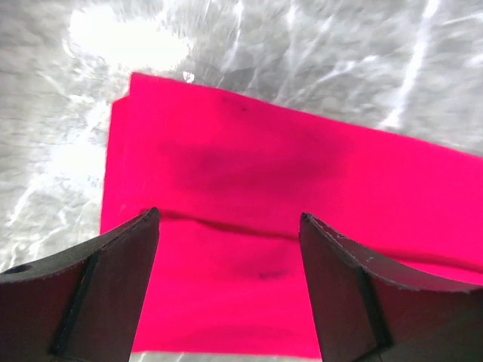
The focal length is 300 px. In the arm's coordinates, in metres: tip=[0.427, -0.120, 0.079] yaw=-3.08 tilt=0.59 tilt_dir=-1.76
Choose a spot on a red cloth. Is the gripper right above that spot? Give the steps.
Red cloth: at (230, 165)
Spot straight below the gripper: (218, 181)
Error right in the picture ≈ 0.009 m
Error up in the picture ≈ 0.011 m
Picture right, in the arm's axes = (cos(yaw), sin(yaw)) = (cos(-3.08), sin(-3.08)) = (-0.998, -0.062)
Picture up, in the arm's axes = (-sin(yaw), cos(yaw)) = (0.062, -0.998)
Move = error right × picture right + error up × picture up = 0.009 × (-0.998, -0.062) + 0.011 × (0.062, -0.998) = (-0.008, -0.012) m
Target = tip + move = (0.427, -0.120) + (-0.008, -0.012) = (0.419, -0.132) m
Length of the move = √((-0.008)² + (-0.012)²) = 0.014 m
Lined up (within 0.02 m)? 0.014 < 0.02, so yes
